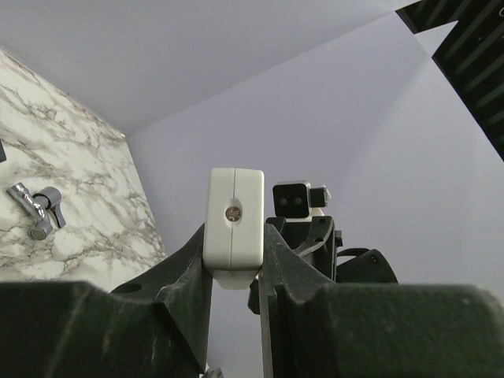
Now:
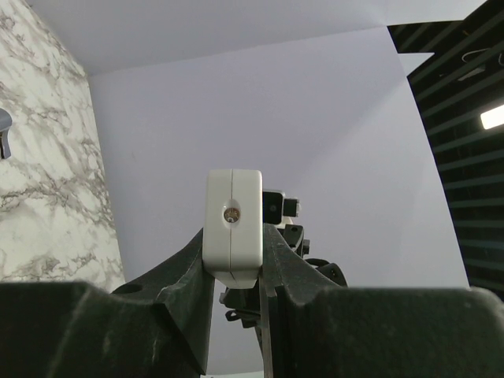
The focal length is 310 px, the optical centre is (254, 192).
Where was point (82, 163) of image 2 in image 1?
[131, 216]
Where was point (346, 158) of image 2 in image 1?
[383, 154]
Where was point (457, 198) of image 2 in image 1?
out of view
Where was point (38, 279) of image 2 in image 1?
hidden
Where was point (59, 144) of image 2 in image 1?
[107, 204]
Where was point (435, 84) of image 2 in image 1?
[475, 50]
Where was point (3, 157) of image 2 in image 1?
[59, 226]
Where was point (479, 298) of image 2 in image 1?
on the gripper
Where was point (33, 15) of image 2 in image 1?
[70, 101]
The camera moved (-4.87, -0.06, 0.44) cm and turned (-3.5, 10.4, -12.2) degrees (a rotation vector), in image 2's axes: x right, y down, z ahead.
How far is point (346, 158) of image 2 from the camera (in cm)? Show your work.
Same point in image 1: (383, 154)
Lens distortion: small
With the camera's turn undone = (383, 154) rotated by (3.5, -10.4, 12.2) degrees = (329, 158)
Shift in x = 329 - 346 = -17 px
Pixels from centre = 329 - 254 = 75 px
Depth = (focal length * move right - pixels from centre * move ahead) / shift = (310 * (-4.87) - 75 * 0.44) / (-17) = (-1509.7 - 33) / (-17) = -1542.7 / (-17) = 90.7 cm
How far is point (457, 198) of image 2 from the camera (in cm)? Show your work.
Same point in image 1: out of view, so can't triangulate
Depth by eye: about 240.6 cm
